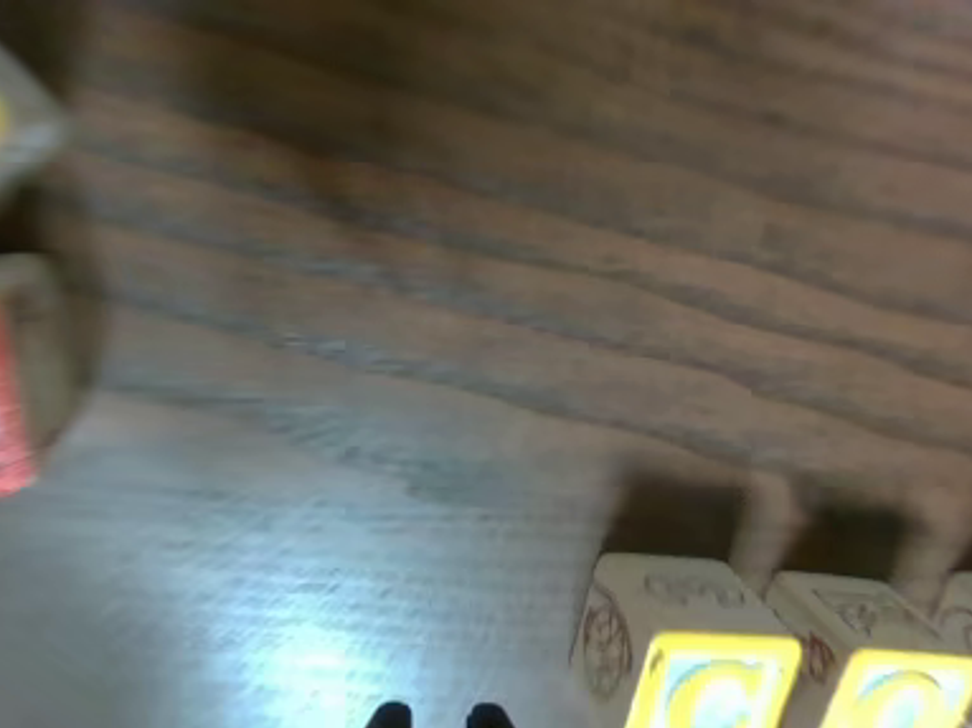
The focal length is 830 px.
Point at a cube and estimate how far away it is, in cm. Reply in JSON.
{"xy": [683, 648], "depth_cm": 14.4}
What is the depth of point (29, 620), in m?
0.157
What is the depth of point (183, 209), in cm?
13.4
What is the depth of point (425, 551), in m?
0.164
